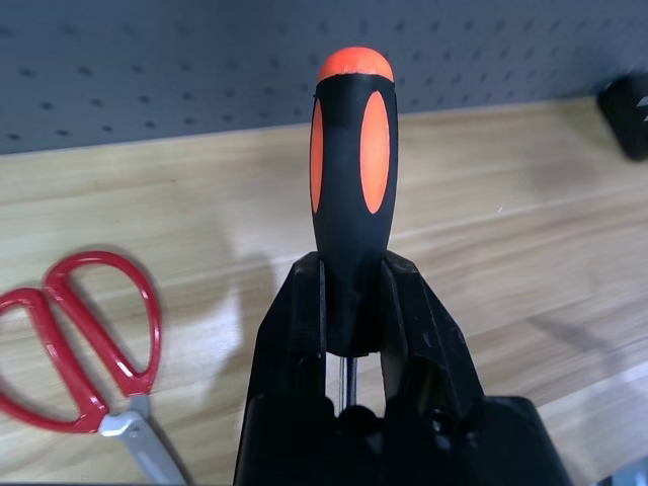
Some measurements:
How far apart are the slim screwdriver at pixel (x=353, y=161) and the red-handled scissors at pixel (x=87, y=345) in real space, point to point?
7.5 inches.
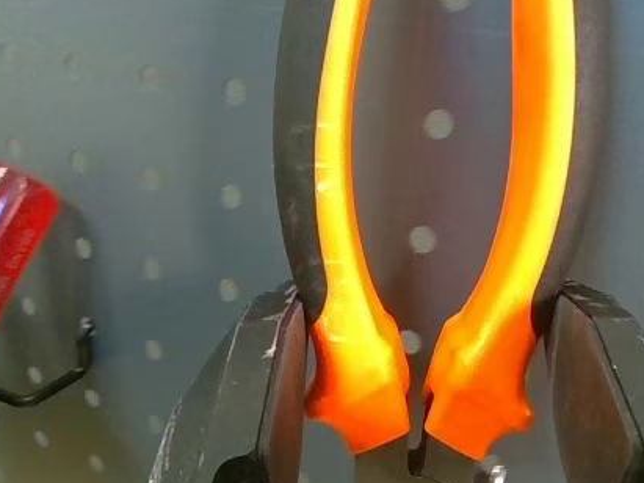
How far apart are the orange-and-black-handled pliers at pixel (x=535, y=148) and the surface at (x=182, y=112) in real space, point to point?
3.5 inches.
